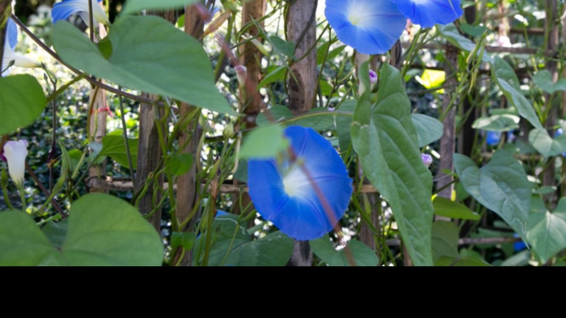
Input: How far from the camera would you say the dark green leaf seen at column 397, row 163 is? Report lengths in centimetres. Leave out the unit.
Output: 66.5
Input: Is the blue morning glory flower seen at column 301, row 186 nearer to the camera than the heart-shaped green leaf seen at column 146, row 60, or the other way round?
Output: heart-shaped green leaf
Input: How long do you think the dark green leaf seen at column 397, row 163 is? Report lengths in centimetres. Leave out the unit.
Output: 13.2
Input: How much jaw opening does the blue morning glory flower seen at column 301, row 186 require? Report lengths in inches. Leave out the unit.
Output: 2.9
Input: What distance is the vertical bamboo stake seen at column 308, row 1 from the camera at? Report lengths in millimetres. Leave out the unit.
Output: 890
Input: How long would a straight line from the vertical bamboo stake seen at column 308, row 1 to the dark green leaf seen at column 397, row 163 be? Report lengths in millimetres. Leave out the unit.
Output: 260
